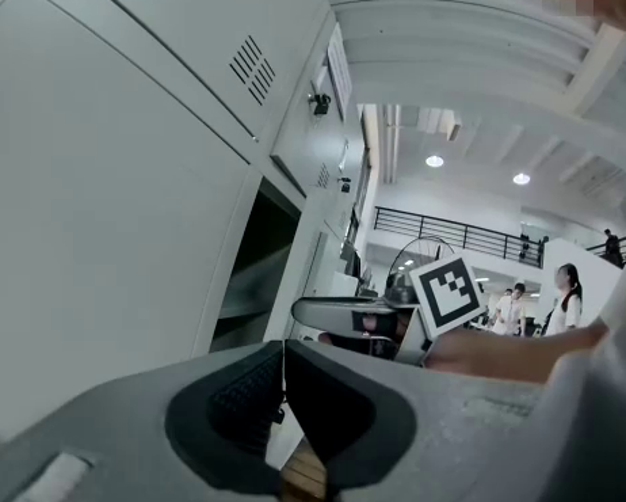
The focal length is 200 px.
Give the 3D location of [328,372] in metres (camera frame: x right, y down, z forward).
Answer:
(0.007, 0.049, 0.077)

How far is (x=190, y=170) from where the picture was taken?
0.153 meters

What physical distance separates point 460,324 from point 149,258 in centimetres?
28.0

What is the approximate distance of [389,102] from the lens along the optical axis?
4.355 ft

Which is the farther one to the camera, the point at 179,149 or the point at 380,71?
the point at 380,71

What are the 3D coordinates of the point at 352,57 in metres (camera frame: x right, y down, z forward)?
(0.363, -1.515, 1.239)

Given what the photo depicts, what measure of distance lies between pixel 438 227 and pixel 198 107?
21.681 ft

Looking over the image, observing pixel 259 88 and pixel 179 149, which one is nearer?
pixel 179 149

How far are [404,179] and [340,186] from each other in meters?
6.116

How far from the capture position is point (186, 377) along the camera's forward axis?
61mm

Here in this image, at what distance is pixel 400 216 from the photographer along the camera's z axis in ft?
19.400

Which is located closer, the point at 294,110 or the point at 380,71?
the point at 294,110

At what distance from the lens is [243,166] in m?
0.215

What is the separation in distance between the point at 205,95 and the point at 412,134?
5.593 meters

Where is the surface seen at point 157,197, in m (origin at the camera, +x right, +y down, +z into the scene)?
(-0.122, -0.042, 0.131)

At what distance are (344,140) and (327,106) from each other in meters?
0.295

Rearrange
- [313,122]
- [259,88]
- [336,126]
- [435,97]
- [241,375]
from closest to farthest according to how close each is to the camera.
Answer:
[241,375] → [259,88] → [313,122] → [336,126] → [435,97]

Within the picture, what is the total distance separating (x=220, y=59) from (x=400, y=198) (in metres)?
6.428

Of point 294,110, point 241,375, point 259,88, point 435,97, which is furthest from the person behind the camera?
point 435,97

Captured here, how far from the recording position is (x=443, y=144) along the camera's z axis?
4296 mm

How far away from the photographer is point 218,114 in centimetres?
16.3

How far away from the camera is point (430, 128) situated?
3.970m

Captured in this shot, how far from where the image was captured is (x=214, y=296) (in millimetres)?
220
